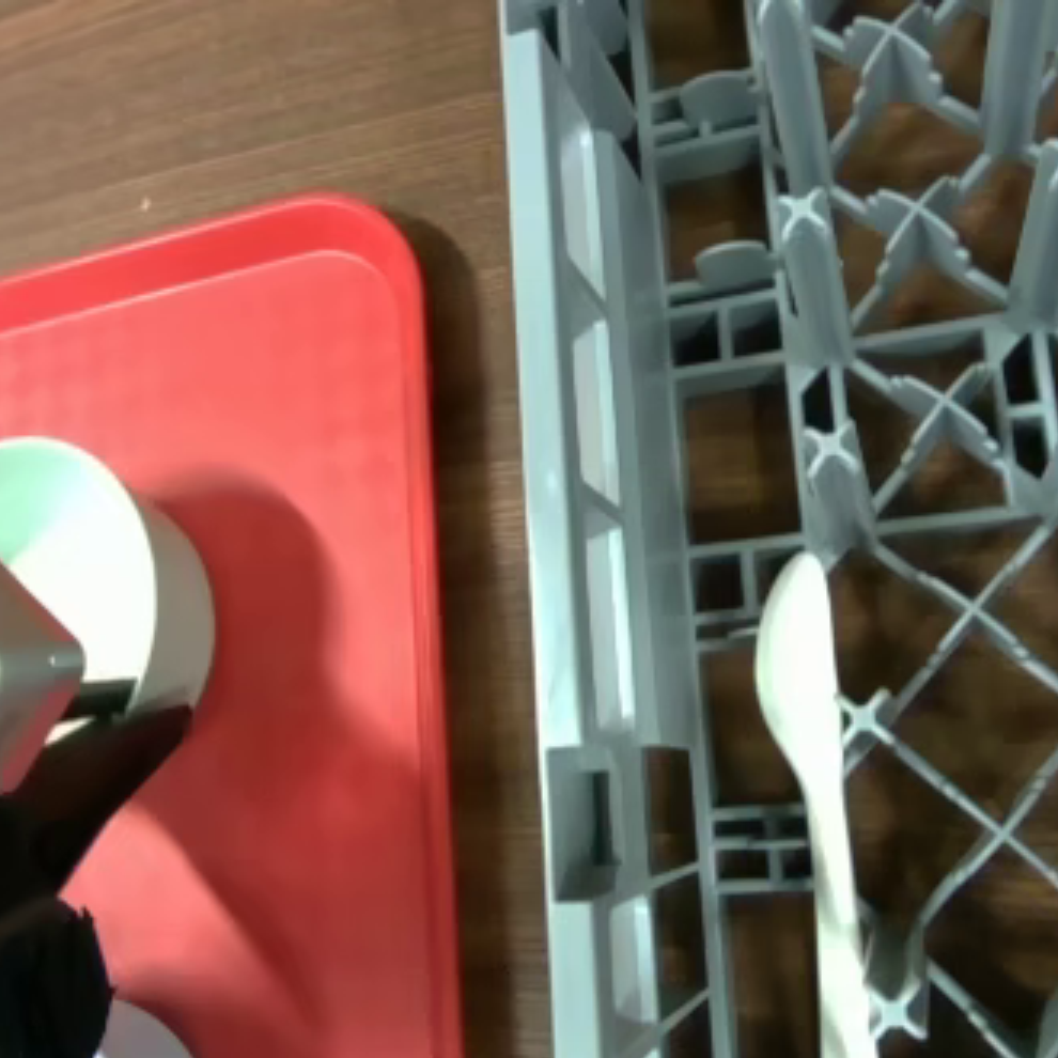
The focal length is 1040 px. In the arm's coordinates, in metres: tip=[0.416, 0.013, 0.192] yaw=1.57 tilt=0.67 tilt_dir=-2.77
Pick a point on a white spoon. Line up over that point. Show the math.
White spoon: at (828, 828)
Going straight down, the gripper lands at: (788, 839)
Error right in the picture ≈ 0.012 m
Error up in the picture ≈ 0.004 m
Picture right, in the arm's axes = (cos(yaw), sin(yaw)) = (cos(1.57), sin(1.57)) = (0.001, 1.000)
Picture up, in the arm's axes = (-sin(yaw), cos(yaw)) = (-1.000, 0.001)
Move = error right × picture right + error up × picture up = 0.012 × (0.001, 1.000) + 0.004 × (-1.000, 0.001) = (-0.004, 0.012) m
Goal = tip + move = (0.416, 0.013) + (-0.004, 0.012) = (0.412, 0.025) m
Distance to move = √((-0.004)² + 0.012²) = 0.013 m
Already lined up (within 0.02 m)? 0.013 < 0.02, so yes
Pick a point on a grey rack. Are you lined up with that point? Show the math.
Grey rack: at (569, 418)
Going straight down, the gripper lands at: (788, 839)
Error right in the picture ≈ -0.035 m
Error up in the picture ≈ 0.090 m
Picture right, in the arm's axes = (cos(yaw), sin(yaw)) = (cos(1.57), sin(1.57)) = (0.001, 1.000)
Picture up, in the arm's axes = (-sin(yaw), cos(yaw)) = (-1.000, 0.001)
Move = error right × picture right + error up × picture up = -0.035 × (0.001, 1.000) + 0.090 × (-1.000, 0.001) = (-0.090, -0.035) m
Goal = tip + move = (0.416, 0.013) + (-0.090, -0.035) = (0.326, -0.022) m
Distance to move = √((-0.090)² + (-0.035)²) = 0.097 m
Lined up (within 0.02 m)? 0.097 ≥ 0.02, so no
